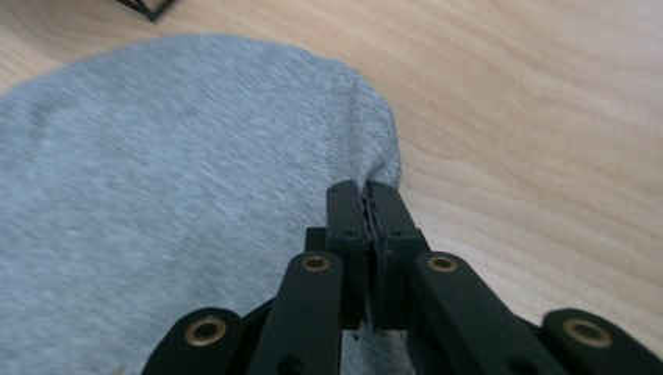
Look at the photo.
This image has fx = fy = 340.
Locate a grey beanie and estimate the distance from the camera (cm). Answer "not visible" if you can't see it.
Answer: (157, 157), 15.2 centimetres
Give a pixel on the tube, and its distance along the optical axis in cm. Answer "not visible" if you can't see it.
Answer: not visible
I'd like the distance from the camera to point (533, 113).
Answer: Looks like 15.1 centimetres.
farther from camera: point (332, 194) or point (535, 247)?
Answer: I'd go with point (535, 247).
